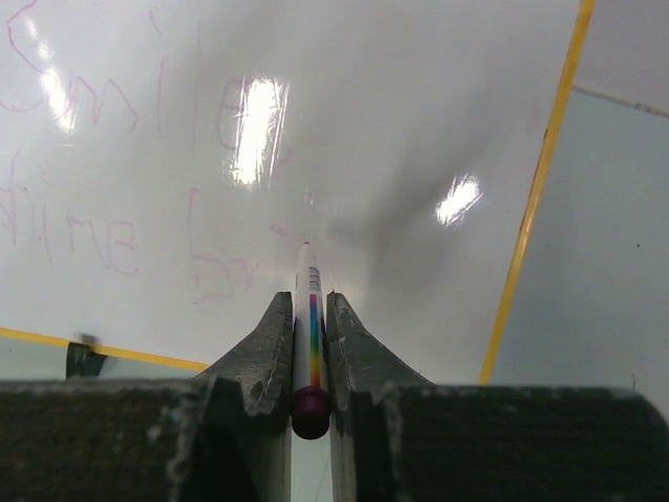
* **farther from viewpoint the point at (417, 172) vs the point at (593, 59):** The point at (593, 59)
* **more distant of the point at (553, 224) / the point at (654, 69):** The point at (654, 69)
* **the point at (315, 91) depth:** 24.4 cm
